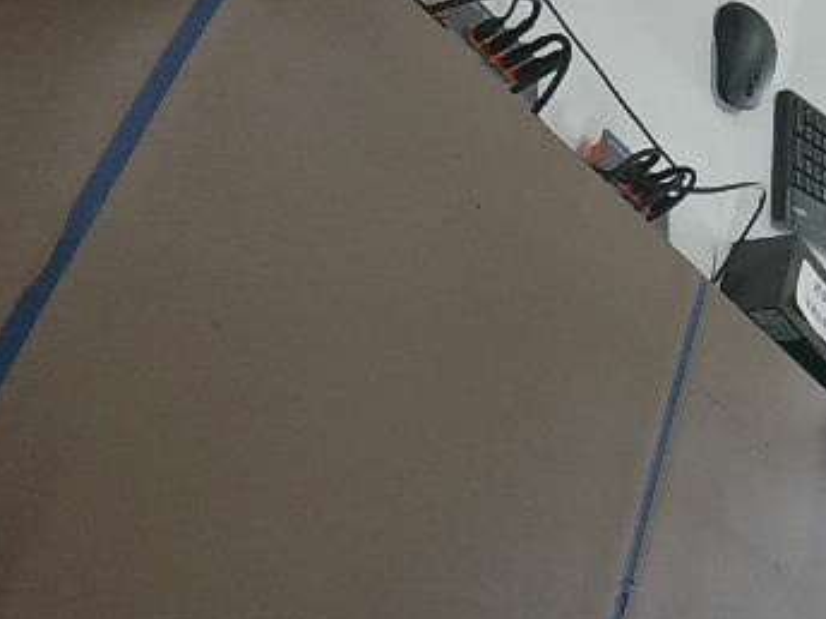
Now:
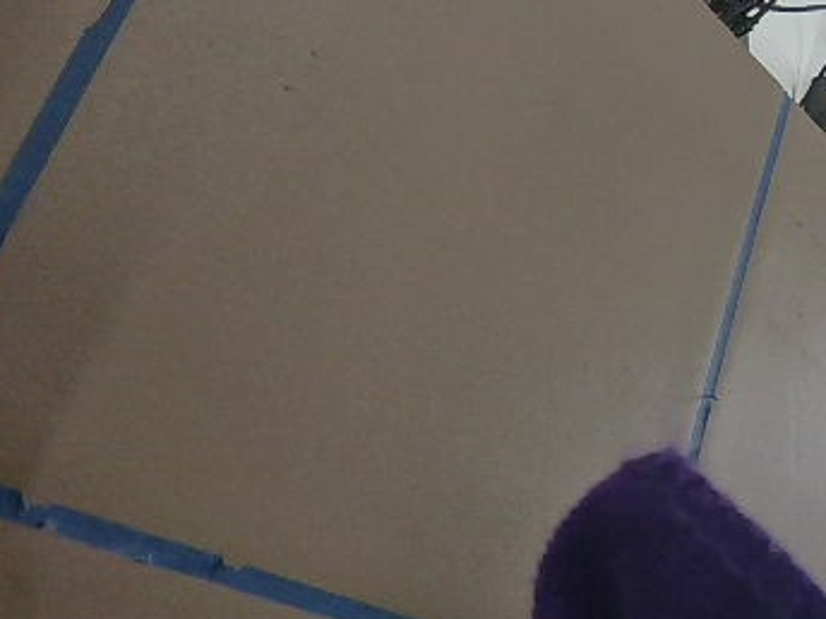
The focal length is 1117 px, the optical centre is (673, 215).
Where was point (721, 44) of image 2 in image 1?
[640, 238]
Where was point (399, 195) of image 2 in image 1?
[322, 417]
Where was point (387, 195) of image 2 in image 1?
[311, 418]
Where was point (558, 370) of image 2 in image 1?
[476, 573]
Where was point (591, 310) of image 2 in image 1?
[510, 509]
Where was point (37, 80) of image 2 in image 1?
out of view
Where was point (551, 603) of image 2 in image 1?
out of view
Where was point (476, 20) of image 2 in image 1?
[401, 240]
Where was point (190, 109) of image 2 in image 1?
[121, 356]
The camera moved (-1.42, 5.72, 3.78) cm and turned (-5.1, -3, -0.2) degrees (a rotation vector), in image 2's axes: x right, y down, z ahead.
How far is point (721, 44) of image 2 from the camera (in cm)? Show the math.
In image 1: (640, 238)
Lens distortion: small
With the camera's turn undone = (640, 238) rotated by (5.1, 3, 0.2) degrees = (699, 138)
Parallax in y = 138 - 44 = 94 px
Pixels from centre = 138 - 215 = -77 px
Depth = (focal length · move down - pixels from centre · move ahead) / parallax = (1117 · 5.72 - (-77) · 3.78) / 94 = (6389.24 - (-291.06)) / 94 = 6680.3 / 94 = 71.1 cm
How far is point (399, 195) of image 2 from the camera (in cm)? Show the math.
In image 1: (322, 417)
Lens distortion: small
With the camera's turn undone = (322, 417) rotated by (5.1, 3, 0.2) degrees = (389, 312)
Parallax in y = 312 - 195 = 117 px
Pixels from centre = 312 - 215 = 97 px
Depth = (focal length · move down - pixels from centre · move ahead) / parallax = (1117 · 5.72 - 97 · 3.78) / 117 = (6389.24 - 366.66) / 117 = 6022.58 / 117 = 51.5 cm
